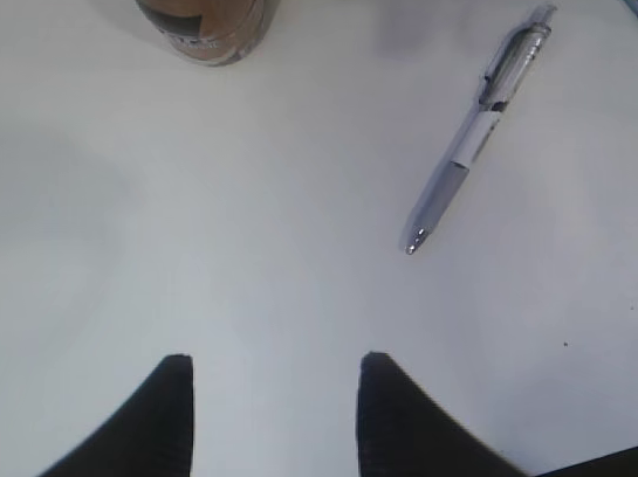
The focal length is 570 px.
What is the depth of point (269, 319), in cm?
34.0
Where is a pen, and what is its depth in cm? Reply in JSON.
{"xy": [514, 59], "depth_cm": 30.6}
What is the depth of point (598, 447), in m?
0.331
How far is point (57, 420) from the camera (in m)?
0.359
